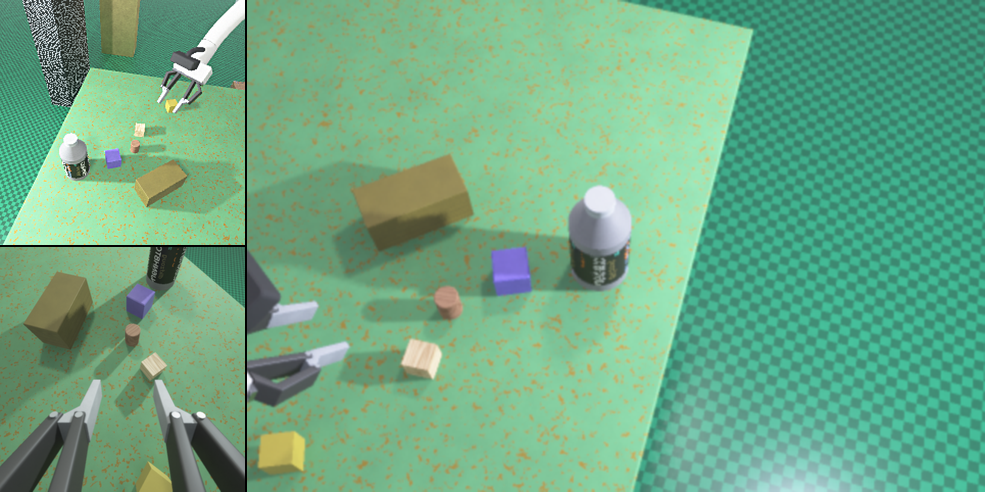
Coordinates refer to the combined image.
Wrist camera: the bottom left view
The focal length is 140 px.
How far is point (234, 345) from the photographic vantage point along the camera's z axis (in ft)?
0.842

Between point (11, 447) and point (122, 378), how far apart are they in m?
0.192

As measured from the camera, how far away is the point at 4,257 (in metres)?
0.354

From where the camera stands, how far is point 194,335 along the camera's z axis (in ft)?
0.875

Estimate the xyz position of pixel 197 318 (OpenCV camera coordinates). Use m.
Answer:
(0.152, -0.104, 0.280)

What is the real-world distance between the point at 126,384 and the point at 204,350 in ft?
0.520

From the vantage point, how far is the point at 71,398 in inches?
9.17

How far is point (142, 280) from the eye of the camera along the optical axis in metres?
0.318

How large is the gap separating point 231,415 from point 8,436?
34.3 cm

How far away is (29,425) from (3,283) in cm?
32.2

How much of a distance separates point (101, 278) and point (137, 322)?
14.3 cm

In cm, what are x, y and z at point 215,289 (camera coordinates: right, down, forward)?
(20.6, -17.7, 30.4)

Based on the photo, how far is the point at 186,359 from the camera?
0.250m

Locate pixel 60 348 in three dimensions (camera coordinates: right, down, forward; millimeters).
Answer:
(-115, -39, 265)

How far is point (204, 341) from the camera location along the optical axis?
0.857 ft

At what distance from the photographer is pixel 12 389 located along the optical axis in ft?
0.791

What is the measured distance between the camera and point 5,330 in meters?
0.282
